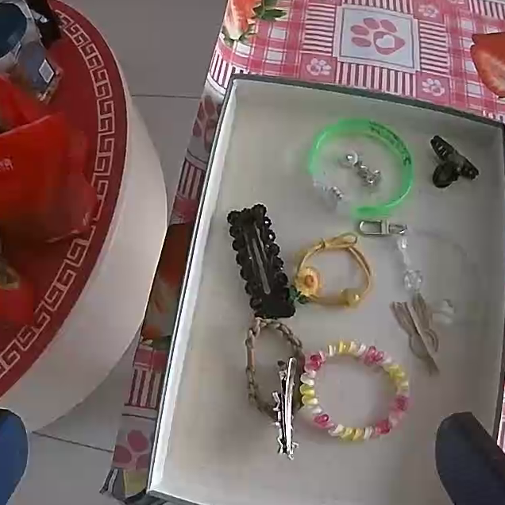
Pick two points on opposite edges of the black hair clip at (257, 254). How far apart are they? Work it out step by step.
Physical size: about 7.8 cm
Edges: (244, 209), (277, 318)
Apparent size = sqrt((277 - 244)^2 + (318 - 209)^2) = 114 px
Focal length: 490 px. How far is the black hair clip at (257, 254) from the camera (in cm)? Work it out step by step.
Depth = focal length * physical size / apparent size = 490 * 7.8 / 114 = 33.5 cm
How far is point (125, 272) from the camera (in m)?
0.61
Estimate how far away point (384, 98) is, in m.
0.33
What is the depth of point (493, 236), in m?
0.32
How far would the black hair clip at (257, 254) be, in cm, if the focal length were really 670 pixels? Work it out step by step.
Depth = focal length * physical size / apparent size = 670 * 7.8 / 114 = 45.8 cm
